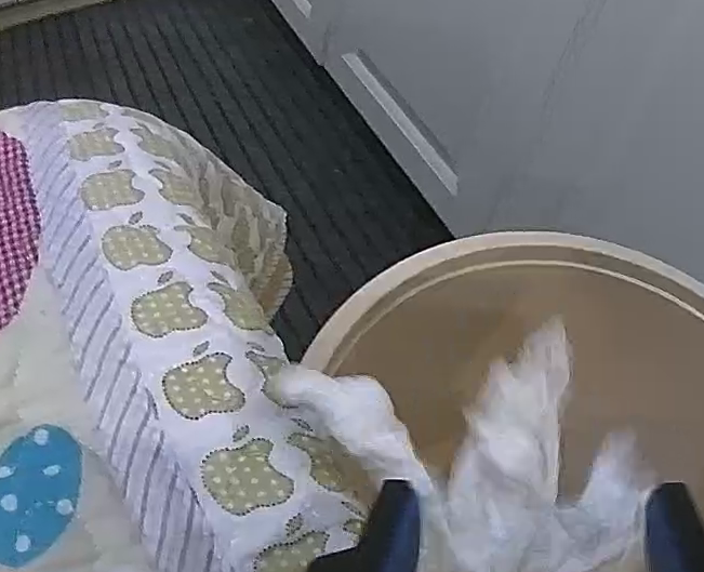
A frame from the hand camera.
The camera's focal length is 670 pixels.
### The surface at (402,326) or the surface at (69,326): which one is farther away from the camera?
The surface at (402,326) lies farther out.

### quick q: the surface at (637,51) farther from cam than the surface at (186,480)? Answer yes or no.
yes

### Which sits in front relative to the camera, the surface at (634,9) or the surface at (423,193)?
The surface at (634,9), by the look of it.

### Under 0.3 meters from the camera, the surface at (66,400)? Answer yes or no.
yes

